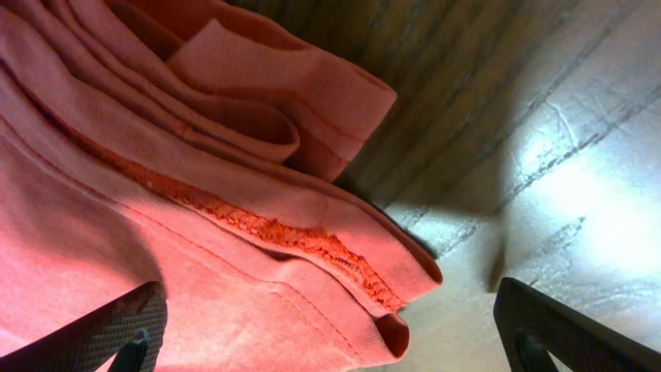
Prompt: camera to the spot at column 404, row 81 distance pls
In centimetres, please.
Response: 7.0 cm.

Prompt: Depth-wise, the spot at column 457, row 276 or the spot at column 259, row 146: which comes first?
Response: The spot at column 259, row 146.

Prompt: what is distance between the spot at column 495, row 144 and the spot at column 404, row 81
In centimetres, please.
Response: 2.6 cm.

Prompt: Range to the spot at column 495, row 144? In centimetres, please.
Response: 7.5 cm.

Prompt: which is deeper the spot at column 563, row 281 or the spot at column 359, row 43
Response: The spot at column 563, row 281.

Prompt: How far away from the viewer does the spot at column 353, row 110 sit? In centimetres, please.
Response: 6.6 cm.

